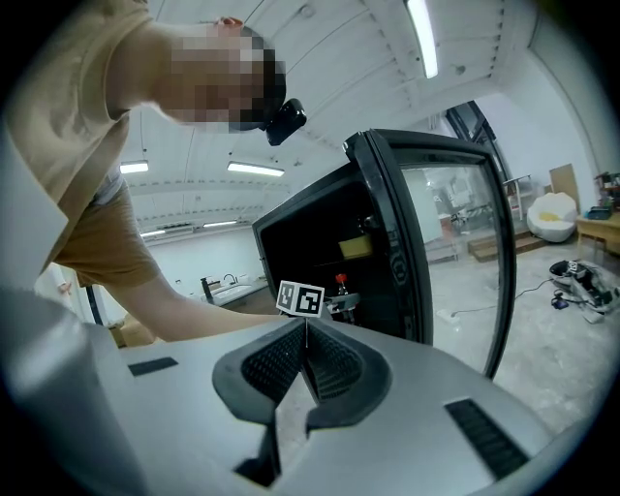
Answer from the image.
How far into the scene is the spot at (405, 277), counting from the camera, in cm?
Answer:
15.4
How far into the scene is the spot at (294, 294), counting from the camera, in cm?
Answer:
28.5
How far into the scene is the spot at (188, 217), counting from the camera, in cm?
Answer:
383.1
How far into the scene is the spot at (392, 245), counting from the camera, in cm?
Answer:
16.4
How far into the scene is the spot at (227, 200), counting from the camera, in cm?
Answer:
403.4
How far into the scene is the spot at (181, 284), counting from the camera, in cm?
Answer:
427.5
